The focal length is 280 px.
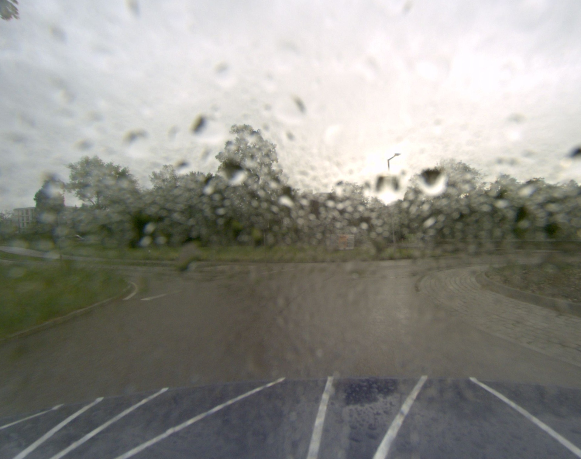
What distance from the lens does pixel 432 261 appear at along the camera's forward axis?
58.6ft

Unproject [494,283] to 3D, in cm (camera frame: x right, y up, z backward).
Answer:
(609, -162, -739)

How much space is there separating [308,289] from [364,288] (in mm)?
1914

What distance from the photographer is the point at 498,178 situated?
128 ft

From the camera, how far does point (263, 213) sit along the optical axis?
2097 inches

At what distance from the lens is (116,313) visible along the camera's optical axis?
7.43 meters

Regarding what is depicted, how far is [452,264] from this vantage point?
15.4 meters

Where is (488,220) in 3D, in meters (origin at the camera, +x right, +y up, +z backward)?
(30.65, 1.44, -38.74)

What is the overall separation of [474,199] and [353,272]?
37.9m

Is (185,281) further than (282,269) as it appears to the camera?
No

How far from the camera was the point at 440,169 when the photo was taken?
48.9m

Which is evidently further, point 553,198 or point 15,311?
point 553,198

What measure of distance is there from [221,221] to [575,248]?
49343 millimetres

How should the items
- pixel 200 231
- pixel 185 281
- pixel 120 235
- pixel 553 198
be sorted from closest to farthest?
pixel 185 281 < pixel 553 198 < pixel 200 231 < pixel 120 235

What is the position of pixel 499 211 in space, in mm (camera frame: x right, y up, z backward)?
(31819, 2712, -37840)

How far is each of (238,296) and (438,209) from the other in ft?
148

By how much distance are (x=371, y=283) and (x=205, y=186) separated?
50.9m

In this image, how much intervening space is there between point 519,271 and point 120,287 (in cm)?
1466

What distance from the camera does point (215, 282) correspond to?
1219cm

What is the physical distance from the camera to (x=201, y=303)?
8214 mm

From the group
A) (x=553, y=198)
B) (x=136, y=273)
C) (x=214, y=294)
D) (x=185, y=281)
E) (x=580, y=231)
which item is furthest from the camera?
(x=553, y=198)

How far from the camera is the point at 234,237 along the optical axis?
54.3 meters

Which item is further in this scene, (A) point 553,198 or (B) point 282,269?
(A) point 553,198
